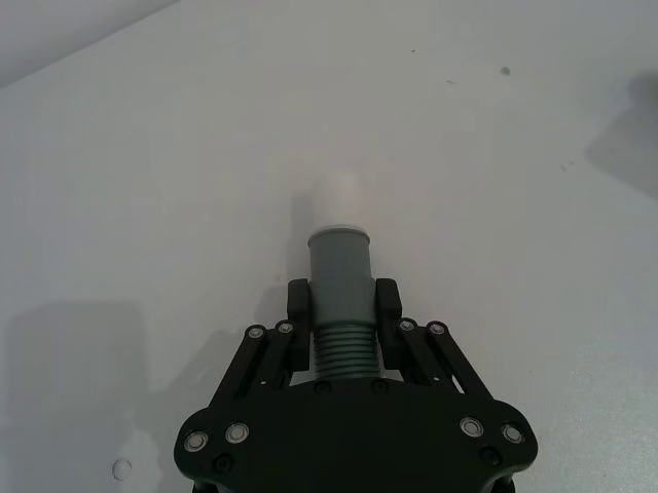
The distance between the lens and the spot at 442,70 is 227 millimetres.
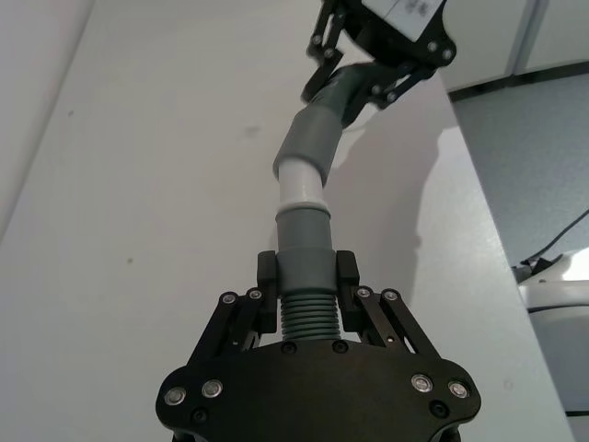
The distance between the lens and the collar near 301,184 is 170 millimetres.
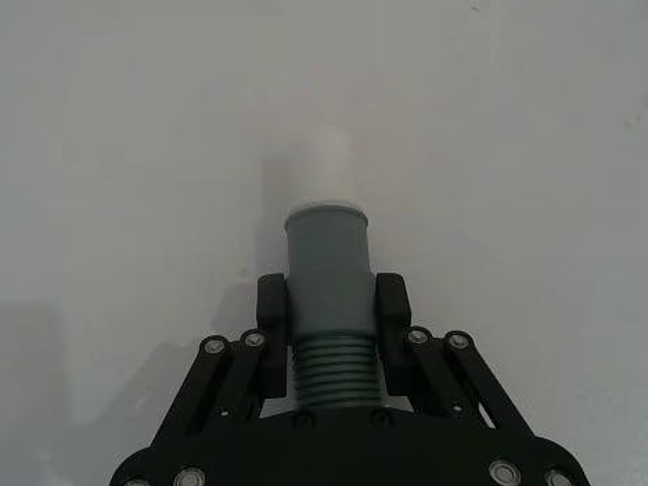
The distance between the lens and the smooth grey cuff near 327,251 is 159 millimetres.
